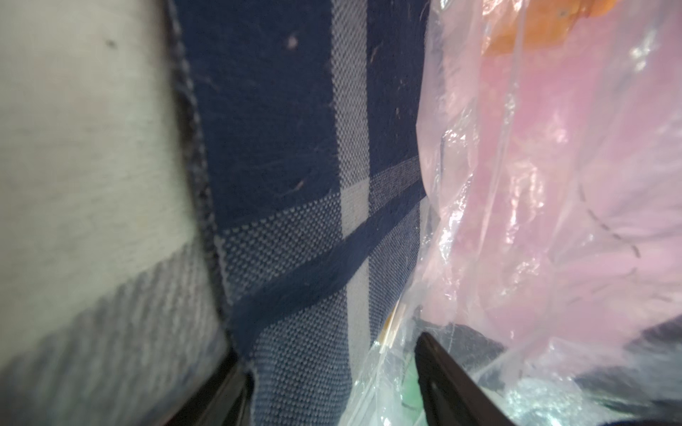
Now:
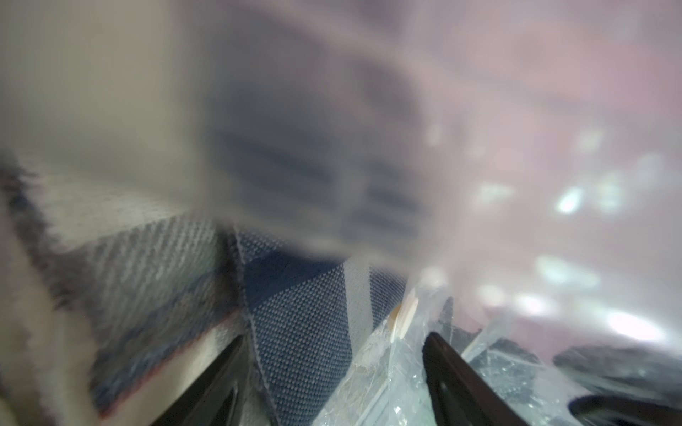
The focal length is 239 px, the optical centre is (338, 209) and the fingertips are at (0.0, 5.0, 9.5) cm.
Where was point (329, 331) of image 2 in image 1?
[328, 364]
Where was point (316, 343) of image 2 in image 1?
[312, 379]
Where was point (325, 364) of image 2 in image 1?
[324, 402]
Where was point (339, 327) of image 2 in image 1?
[339, 357]
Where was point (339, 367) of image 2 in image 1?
[339, 403]
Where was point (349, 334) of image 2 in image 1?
[349, 362]
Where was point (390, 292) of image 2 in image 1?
[385, 304]
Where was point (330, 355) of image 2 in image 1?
[329, 391]
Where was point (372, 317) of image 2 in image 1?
[370, 334]
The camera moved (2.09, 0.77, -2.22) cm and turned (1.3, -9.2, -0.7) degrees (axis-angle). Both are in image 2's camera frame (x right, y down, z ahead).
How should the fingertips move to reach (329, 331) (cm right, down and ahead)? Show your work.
Same point in image 1: (328, 364)
Lens distortion: small
Corrected for the turn = (328, 364) rotated by (-1.3, 9.2, 0.7) degrees = (365, 373)
Shift in y = 373 - 331 = 42 px
Pixels from centre = 373 - 209 = 164 px
Depth = (focal length * move down - pixels from centre * move ahead) / shift = (239 * 0.77 - 164 * (-2.22)) / 42 = (184.03 - (-364.08)) / 42 = 548.11 / 42 = 13.1 cm
Right of the camera ~ -0.5 cm
Down from the camera ~ 6.2 cm
From the fingertips = (right, down, depth) - fingertips = (-0.5, 6.2, 13.1) - (0.0, 5.0, 9.5) = (-0.5, 1.2, 3.6) cm
Between the fingers? no
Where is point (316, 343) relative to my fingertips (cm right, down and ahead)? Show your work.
Same point in image 1: (312, 379)
Lens distortion: small
Corrected for the turn = (312, 379) rotated by (-1.3, 9.2, 0.7) degrees = (348, 386)
Shift in y = 386 - 343 = 43 px
Pixels from centre = 386 - 209 = 177 px
Depth = (focal length * move down - pixels from centre * move ahead) / shift = (239 * 0.77 - 177 * (-2.22)) / 43 = (184.03 - (-392.94)) / 43 = 576.97 / 43 = 13.4 cm
Right of the camera ~ -1.2 cm
Down from the camera ~ 7.1 cm
From the fingertips = (right, down, depth) - fingertips = (-1.2, 7.1, 13.4) - (0.0, 5.0, 9.5) = (-1.2, 2.1, 3.9) cm
Between the fingers? no
